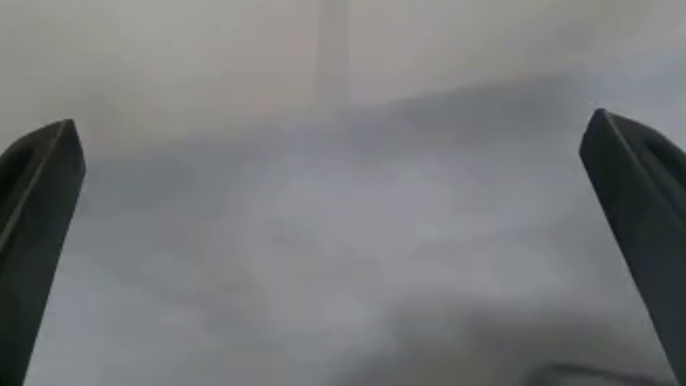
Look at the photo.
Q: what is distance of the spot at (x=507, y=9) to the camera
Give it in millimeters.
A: around 566 mm
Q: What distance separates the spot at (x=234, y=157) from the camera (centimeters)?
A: around 79.0 cm
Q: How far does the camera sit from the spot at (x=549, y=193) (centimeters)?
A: around 80.7 cm
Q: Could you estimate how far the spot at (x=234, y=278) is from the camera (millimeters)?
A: around 756 mm
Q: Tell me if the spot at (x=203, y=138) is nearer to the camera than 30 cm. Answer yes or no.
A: no
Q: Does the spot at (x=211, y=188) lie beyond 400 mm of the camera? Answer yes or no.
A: yes
